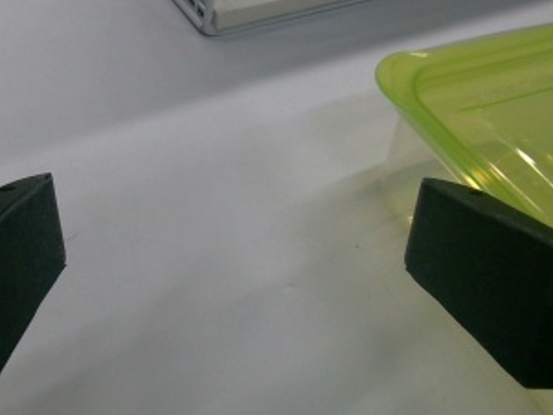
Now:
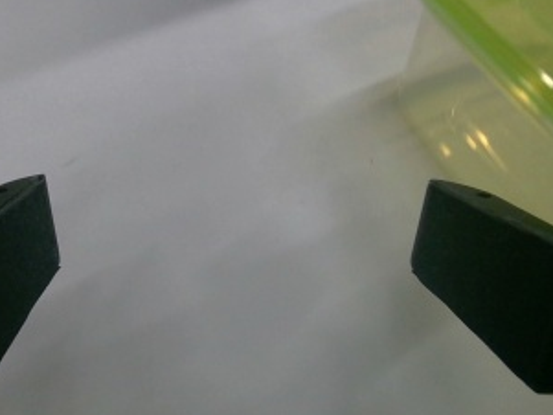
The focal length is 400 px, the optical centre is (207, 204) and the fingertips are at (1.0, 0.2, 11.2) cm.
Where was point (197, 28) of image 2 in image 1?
[198, 113]
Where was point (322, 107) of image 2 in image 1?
[311, 191]
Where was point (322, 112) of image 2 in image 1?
[311, 196]
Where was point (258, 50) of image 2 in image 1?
[253, 135]
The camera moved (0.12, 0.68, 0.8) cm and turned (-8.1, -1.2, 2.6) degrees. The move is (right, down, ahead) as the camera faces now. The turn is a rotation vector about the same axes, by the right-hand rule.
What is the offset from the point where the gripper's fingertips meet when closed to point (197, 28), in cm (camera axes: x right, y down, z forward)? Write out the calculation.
Match in image 1: (198, 113)
Lens distortion: small
Without the rotation = (198, 113) rotated by (8.1, 1.2, -2.6) degrees = (201, 52)
Parallax in y = 52 - 28 = 24 px
Pixels from centre = 52 - 204 = -152 px
Depth = (focal length * move down - pixels from centre * move ahead) / parallax = (400 * 0.68 - (-152) * 0.8) / 24 = (272 - (-121.6)) / 24 = 393.6 / 24 = 16.4 cm
Right of the camera = (x - centre x) * depth / focal length = (197 - 207) * 16.4 / 400 = -0.4 cm
Down from the camera = (y - centre y) * depth / focal length = (28 - 204) * 16.4 / 400 = -7.2 cm
From the fingertips = (right, down, depth) - fingertips = (-0.4, -7.2, 16.4) - (1.0, 0.2, 11.2) = (-1.4, -7.4, 5.2) cm
Between the fingers? no
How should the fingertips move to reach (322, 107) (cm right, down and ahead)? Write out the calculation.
Match in image 1: (311, 191)
Lens distortion: small
Without the rotation = (311, 191) rotated by (8.1, 1.2, -2.6) degrees = (320, 128)
Parallax in y = 128 - 107 = 21 px
Pixels from centre = 128 - 204 = -76 px
Depth = (focal length * move down - pixels from centre * move ahead) / parallax = (400 * 0.68 - (-76) * 0.8) / 21 = (272 - (-60.8)) / 21 = 332.8 / 21 = 15.8 cm
Right of the camera = (x - centre x) * depth / focal length = (322 - 207) * 15.8 / 400 = 4.5 cm
Down from the camera = (y - centre y) * depth / focal length = (107 - 204) * 15.8 / 400 = -3.8 cm
From the fingertips = (right, down, depth) - fingertips = (4.5, -3.8, 15.8) - (1.0, 0.2, 11.2) = (3.5, -4.0, 4.6) cm
Between the fingers? no
